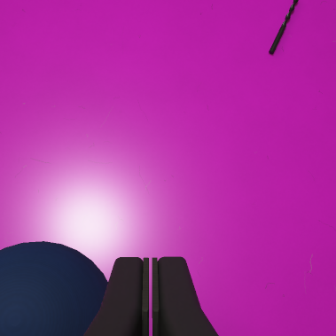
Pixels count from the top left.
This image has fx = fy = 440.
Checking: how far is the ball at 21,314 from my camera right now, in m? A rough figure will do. About 0.15 m
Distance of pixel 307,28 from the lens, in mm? About 285 mm
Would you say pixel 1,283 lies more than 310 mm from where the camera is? Nope
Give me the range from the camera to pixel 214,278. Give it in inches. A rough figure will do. About 9 in
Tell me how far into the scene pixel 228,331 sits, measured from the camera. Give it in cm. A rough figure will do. About 21 cm
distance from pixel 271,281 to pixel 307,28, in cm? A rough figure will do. About 16 cm
